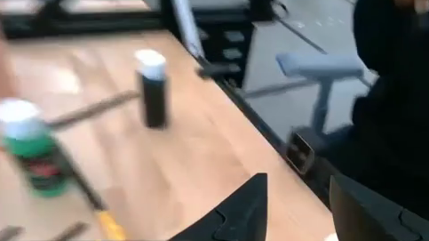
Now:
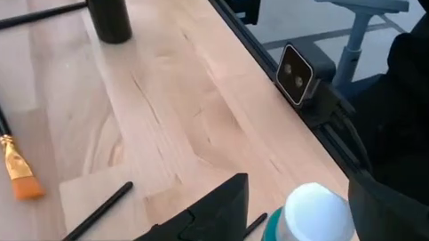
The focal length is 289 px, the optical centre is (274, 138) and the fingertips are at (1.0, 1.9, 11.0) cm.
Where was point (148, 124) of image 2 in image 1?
[197, 194]
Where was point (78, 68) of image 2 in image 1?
[135, 152]
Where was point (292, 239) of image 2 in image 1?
out of view
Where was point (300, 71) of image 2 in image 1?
[303, 149]
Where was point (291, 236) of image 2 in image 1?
out of view
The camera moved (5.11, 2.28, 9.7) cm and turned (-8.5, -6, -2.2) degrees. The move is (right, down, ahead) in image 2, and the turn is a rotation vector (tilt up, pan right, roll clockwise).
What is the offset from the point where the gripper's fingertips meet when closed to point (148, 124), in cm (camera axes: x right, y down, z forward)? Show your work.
In image 1: (197, 194)
Lens distortion: small
Without the rotation = (197, 194) rotated by (8.5, 6, 2.2) degrees = (228, 147)
Disparity in x = 228 - 148 = 80 px
Pixels from centre = 228 - 274 = -46 px
Depth = (focal length * move right - pixels from centre * move ahead) / disparity = (289 * 5.11 - (-46) * 9.7) / 80 = (1476.79 - (-446.2)) / 80 = 1922.99 / 80 = 24.0 cm
Right of the camera = (x - centre x) * depth / focal length = (148 - 274) * 24.0 / 289 = -10.5 cm
Down from the camera = (y - centre y) * depth / focal length = (124 - 138) * 24.0 / 289 = -1.2 cm
From the fingertips = (right, down, depth) - fingertips = (-10.5, -1.2, 24.0) - (1.0, 1.9, 11.0) = (-11.5, -3.1, 13.0) cm
If I closed now, would that point be between the fingertips? no
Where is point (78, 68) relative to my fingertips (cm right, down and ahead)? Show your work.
In image 1: (135, 152)
Lens distortion: small
Without the rotation = (135, 152) rotated by (8.5, 6, 2.2) degrees = (170, 105)
Disparity in x = 170 - 78 = 92 px
Pixels from centre = 170 - 274 = -104 px
Depth = (focal length * move right - pixels from centre * move ahead) / disparity = (289 * 5.11 - (-104) * 9.7) / 92 = (1476.79 - (-1008.8)) / 92 = 2485.59 / 92 = 27.0 cm
Right of the camera ~ -18.5 cm
Down from the camera ~ -6.6 cm
From the fingertips = (right, down, depth) - fingertips = (-18.5, -6.6, 27.0) - (1.0, 1.9, 11.0) = (-19.5, -8.5, 16.0) cm
If I closed now, would that point be between the fingertips? no
